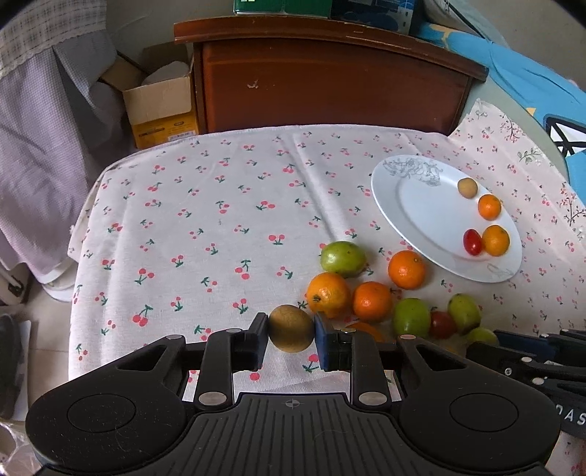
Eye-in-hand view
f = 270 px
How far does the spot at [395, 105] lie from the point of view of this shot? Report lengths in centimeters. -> 36.5
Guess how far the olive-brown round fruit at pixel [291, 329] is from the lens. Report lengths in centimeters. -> 13.3
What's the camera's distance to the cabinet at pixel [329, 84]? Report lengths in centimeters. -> 32.1
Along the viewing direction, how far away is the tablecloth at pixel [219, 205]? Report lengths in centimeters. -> 25.7
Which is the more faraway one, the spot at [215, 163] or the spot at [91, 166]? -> spot at [91, 166]
